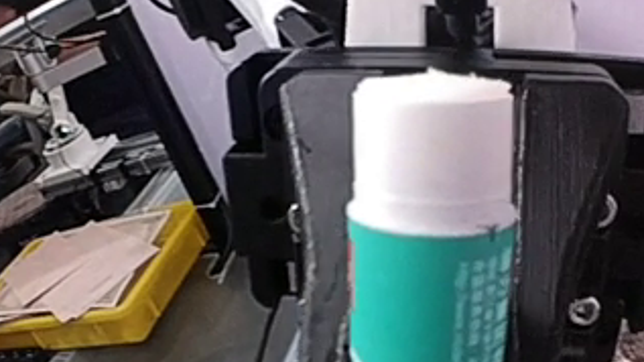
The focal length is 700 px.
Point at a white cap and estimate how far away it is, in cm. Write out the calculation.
Location: (431, 131)
Endpoints: (354, 139), (512, 139)
Size in the image = 512 - 354 = 158 px
Real size: about 1.7 cm
Depth = focal length * real size / size in the image = 700 * 1.7 / 158 = 7.5 cm
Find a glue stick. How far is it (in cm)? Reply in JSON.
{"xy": [431, 212], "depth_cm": 7.1}
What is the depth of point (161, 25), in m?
0.781
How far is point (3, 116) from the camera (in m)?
3.262
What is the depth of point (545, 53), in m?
0.137
